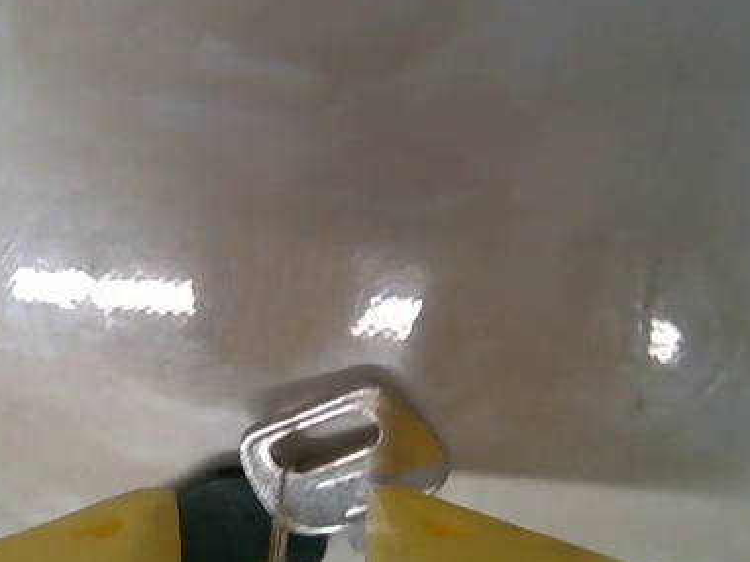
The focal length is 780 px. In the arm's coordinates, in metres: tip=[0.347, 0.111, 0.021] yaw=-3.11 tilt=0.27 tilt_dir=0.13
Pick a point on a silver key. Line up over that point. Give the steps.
Silver key: at (322, 466)
Going straight down, the gripper lands at: (297, 460)
Error right in the picture ~ 0.004 m
Error up in the picture ~ 0.000 m
Picture right, in the arm's axes = (cos(yaw), sin(yaw)) = (cos(-3.11), sin(-3.11)) = (-1.000, -0.032)
Picture up, in the arm's axes = (-sin(yaw), cos(yaw)) = (0.032, -1.000)
Move = error right * picture right + error up * picture up = 0.004 * (-1.000, -0.032) + 0.000 * (0.032, -1.000) = (-0.004, 0.000) m
Target = tip + move = (0.347, 0.111) + (-0.004, 0.000) = (0.343, 0.111) m
Distance to move = sqrt((-0.004)**2 + 0.000**2) = 0.004 m
Lined up to begin with (within 0.02 m)? 0.004 < 0.02, so yes
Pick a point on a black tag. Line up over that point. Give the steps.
Black tag: at (214, 541)
Going straight down, the gripper lands at: (297, 460)
Error right in the picture ~ -0.011 m
Error up in the picture ~ -0.016 m
Picture right, in the arm's axes = (cos(yaw), sin(yaw)) = (cos(-3.11), sin(-3.11)) = (-1.000, -0.032)
Picture up, in the arm's axes = (-sin(yaw), cos(yaw)) = (0.032, -1.000)
Move = error right * picture right + error up * picture up = -0.011 * (-1.000, -0.032) + (-0.016) * (0.032, -1.000) = (0.010, 0.016) m
Target = tip + move = (0.347, 0.111) + (0.010, 0.016) = (0.357, 0.127) m
Distance to move = sqrt(0.010**2 + 0.016**2) = 0.019 m
Lined up to begin with (within 0.02 m)? 0.019 < 0.02, so yes
